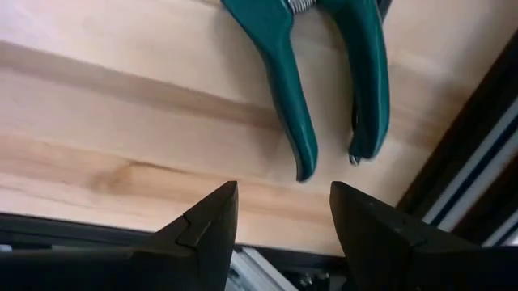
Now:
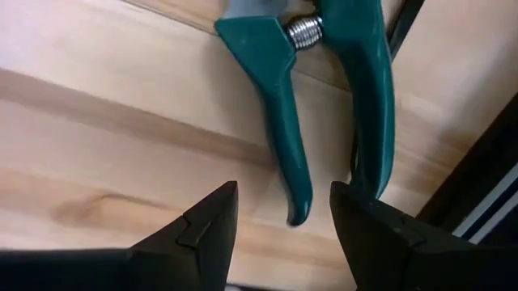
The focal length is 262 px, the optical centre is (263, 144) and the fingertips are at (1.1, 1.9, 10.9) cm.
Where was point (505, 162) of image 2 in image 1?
[498, 109]
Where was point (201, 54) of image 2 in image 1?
[209, 25]
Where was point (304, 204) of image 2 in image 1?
[310, 162]
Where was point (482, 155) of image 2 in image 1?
[478, 106]
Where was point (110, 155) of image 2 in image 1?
[135, 126]
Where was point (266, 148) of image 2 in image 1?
[273, 111]
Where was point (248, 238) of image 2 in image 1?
[263, 201]
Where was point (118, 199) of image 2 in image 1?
[144, 166]
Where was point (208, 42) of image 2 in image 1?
[215, 14]
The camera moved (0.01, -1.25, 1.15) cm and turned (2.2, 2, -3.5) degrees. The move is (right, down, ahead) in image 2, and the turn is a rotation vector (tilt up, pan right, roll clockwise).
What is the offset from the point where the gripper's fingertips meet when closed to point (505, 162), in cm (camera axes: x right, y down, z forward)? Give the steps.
Same point in image 1: (498, 109)
Lens distortion: small
With the camera's turn undone = (498, 109) rotated by (-2.2, -2, 3.5) degrees = (483, 134)
Shift in y = 134 − 162 = -28 px
Pixels from centre = 134 − 144 = -10 px
Depth = (focal length × move down − pixels from centre × move ahead) / shift = (262 × (-1.25) − (-10) × 1.15) / (-28) = (-327.5 − (-11.5)) / (-28) = -316 / (-28) = 11.3 cm
Right of the camera = (x − centre x) × depth / focal length = (505 − 263) × 11.3 / 262 = 10.4 cm
Down from the camera = (y − centre y) × depth / focal length = (162 − 144) × 11.3 / 262 = 0.8 cm
From the fingertips = (right, down, depth) − fingertips = (10.4, 0.8, 11.3) − (1.1, 1.9, 10.9) = (9.3, -1.1, 0.4) cm
Between the fingers? no
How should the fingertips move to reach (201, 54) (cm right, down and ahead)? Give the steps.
Same point in image 1: (209, 25)
Lens distortion: small
With the camera's turn undone = (209, 25) rotated by (-2.2, -2, 3.5) degrees = (207, 33)
Shift in y = 33 − 54 = -21 px
Pixels from centre = 33 − 144 = -111 px
Depth = (focal length × move down − pixels from centre × move ahead) / shift = (262 × (-1.25) − (-111) × 1.15) / (-21) = (-327.5 − (-127.65)) / (-21) = -199.85 / (-21) = 9.5 cm
Right of the camera = (x − centre x) × depth / focal length = (201 − 263) × 9.5 / 262 = -2.2 cm
Down from the camera = (y − centre y) × depth / focal length = (54 − 144) × 9.5 / 262 = -3.3 cm
From the fingertips = (right, down, depth) − fingertips = (-2.2, -3.3, 9.5) − (1.1, 1.9, 10.9) = (-3.3, -5.2, -1.4) cm
Between the fingers? no
